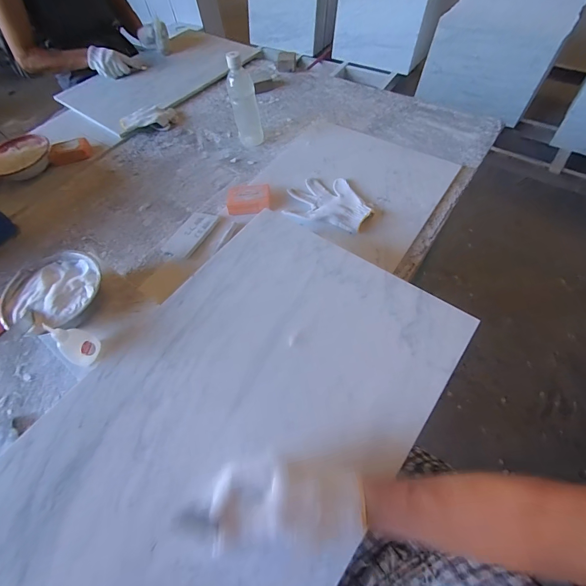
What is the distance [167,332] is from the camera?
0.467 meters

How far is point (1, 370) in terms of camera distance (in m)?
0.571

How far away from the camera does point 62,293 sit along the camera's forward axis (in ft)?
1.560

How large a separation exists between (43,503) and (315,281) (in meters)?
0.437

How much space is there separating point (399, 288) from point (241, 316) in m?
0.241

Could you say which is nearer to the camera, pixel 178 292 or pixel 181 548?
pixel 181 548

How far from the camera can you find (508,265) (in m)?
1.559

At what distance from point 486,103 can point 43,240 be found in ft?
7.090

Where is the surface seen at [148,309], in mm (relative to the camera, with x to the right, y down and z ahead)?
(-229, 26, 499)

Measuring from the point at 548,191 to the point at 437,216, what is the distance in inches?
62.60

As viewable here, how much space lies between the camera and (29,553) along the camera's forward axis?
0.346m

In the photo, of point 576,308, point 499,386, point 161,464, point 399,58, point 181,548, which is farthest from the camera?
point 399,58

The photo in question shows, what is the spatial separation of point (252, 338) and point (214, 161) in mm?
570

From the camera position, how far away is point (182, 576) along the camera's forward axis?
0.325m

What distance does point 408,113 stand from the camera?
877mm

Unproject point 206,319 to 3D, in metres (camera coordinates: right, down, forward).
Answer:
(-0.130, 0.039, 0.473)

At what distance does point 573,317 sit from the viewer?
4.655 feet

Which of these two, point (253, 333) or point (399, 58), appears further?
point (399, 58)

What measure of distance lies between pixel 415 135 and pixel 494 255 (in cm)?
109.6

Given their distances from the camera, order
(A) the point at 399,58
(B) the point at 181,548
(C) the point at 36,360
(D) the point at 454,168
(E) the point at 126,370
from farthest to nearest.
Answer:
(A) the point at 399,58
(D) the point at 454,168
(C) the point at 36,360
(E) the point at 126,370
(B) the point at 181,548

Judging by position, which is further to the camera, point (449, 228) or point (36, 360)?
point (449, 228)

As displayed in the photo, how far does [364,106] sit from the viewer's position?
91.5 cm

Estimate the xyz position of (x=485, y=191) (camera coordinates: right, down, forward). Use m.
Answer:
(1.082, -0.572, 1.765)
